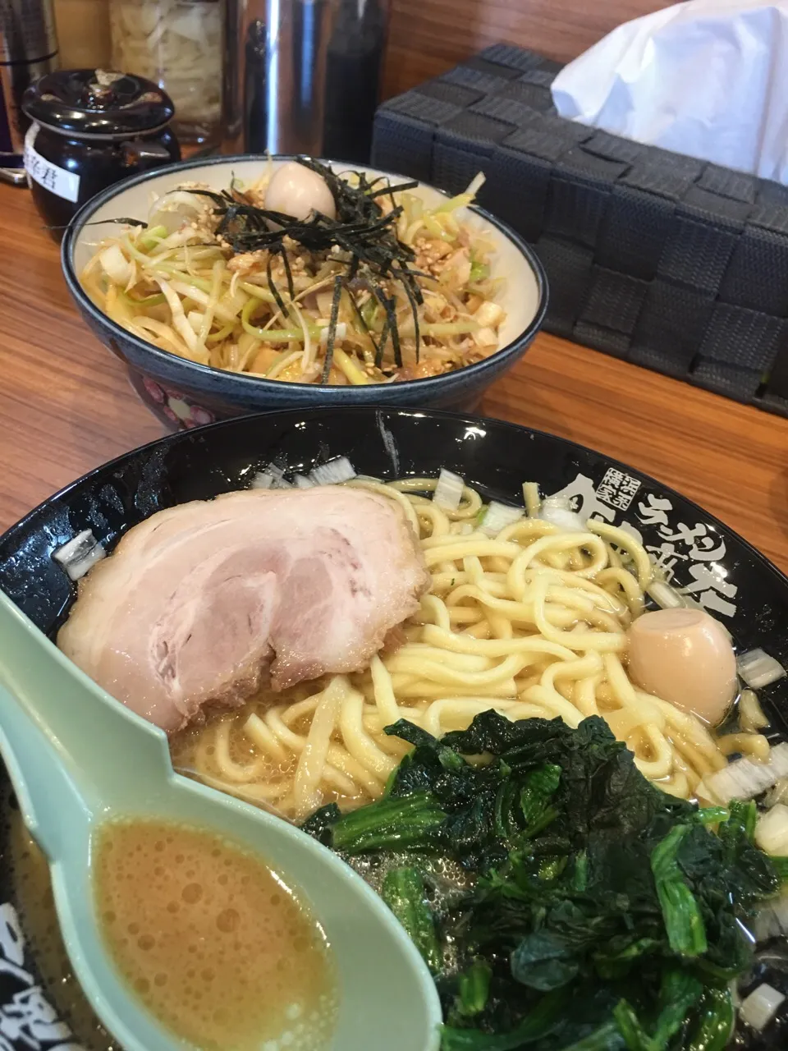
the second bowl of food @ 302,287 estimated length - 16 centimetres
the chashu pork slice size along longest axis - 10 centimetres
physical length of the blue-rimmed bowl @ 243,391 - 14 centimetres
physical length of the jar lid @ 97,103 - 6 centimetres
the black lidded jar @ 92,137 real width - 6 centimetres
